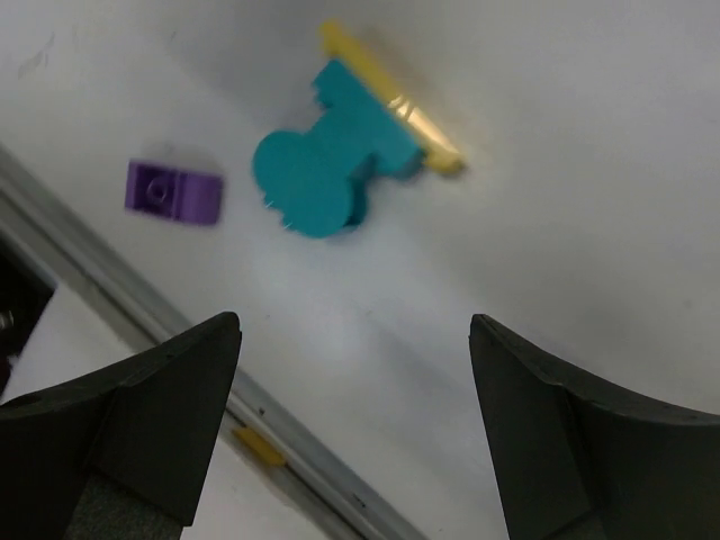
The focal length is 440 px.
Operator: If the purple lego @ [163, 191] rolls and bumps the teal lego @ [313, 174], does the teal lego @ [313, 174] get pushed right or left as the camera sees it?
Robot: Right.
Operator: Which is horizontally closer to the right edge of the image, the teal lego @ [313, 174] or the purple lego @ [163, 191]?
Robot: The teal lego.
